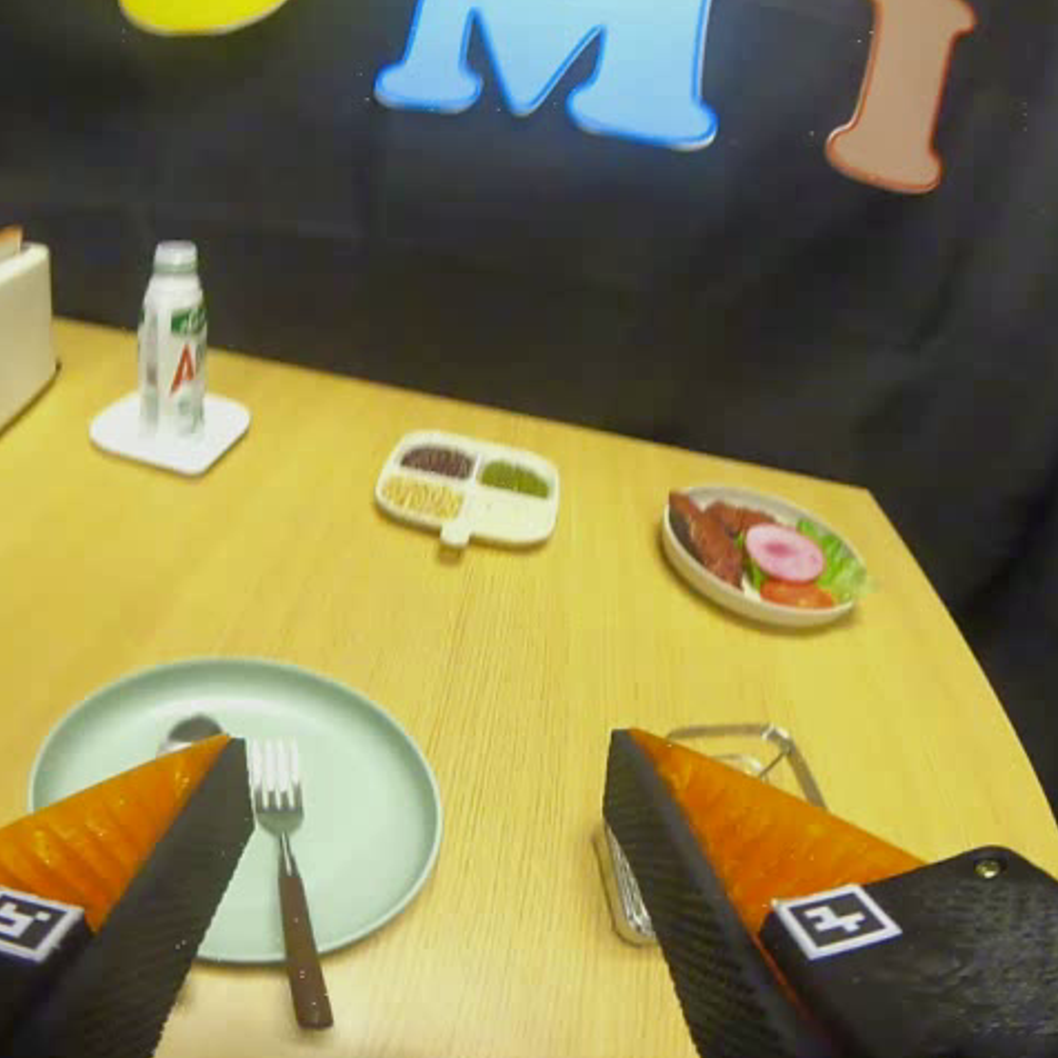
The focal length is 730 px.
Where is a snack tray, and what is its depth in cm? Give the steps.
Pixel: (467, 490)
Endpoints: (379, 474), (557, 516)
Apparent span = √((557 - 379)² + (516 - 474)²) = 183 px
True span ≈ 16.3 cm
Distance = focal length · true span / apparent span = 730 · 16.3 / 183 = 65.0 cm
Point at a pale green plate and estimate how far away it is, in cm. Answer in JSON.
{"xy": [372, 790], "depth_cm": 34.1}
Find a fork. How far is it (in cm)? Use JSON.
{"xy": [290, 879], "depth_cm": 28.1}
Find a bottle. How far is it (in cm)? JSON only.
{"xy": [174, 338], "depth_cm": 60.1}
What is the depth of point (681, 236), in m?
0.712
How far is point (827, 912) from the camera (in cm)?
6.2
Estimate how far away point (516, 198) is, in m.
0.733
